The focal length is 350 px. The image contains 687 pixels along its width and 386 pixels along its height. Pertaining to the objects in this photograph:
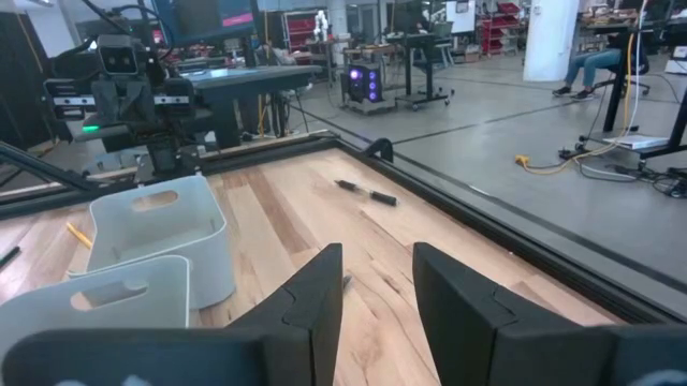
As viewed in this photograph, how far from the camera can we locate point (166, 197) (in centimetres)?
49.5

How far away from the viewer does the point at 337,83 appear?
5.917 metres

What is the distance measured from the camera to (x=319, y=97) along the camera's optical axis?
566.8 centimetres

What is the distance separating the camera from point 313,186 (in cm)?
62.4

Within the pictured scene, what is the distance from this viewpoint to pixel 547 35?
488.6 centimetres

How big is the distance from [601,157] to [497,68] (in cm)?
375.9

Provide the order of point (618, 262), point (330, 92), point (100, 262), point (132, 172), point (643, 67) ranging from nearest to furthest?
1. point (100, 262)
2. point (132, 172)
3. point (618, 262)
4. point (643, 67)
5. point (330, 92)

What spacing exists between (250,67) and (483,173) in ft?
6.807

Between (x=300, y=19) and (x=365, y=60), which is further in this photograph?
(x=300, y=19)

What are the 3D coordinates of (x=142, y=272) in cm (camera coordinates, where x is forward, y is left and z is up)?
(29.6, 17.4, -6.6)

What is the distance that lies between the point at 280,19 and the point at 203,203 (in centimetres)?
559.6

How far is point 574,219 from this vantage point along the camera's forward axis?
6.751ft

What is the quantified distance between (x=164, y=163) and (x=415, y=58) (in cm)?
519.1

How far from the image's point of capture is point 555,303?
1.066ft

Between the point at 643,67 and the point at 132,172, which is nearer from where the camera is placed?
the point at 132,172

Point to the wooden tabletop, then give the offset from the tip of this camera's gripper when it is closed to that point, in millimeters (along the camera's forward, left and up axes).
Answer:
(290, 220), offset (408, 91, -18)

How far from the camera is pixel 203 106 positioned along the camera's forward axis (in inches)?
42.01

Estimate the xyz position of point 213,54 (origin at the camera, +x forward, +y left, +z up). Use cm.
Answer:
(143.8, 54.8, 58.9)

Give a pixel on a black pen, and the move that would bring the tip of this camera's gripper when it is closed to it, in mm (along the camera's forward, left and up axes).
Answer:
(365, 192), offset (470, -24, 24)
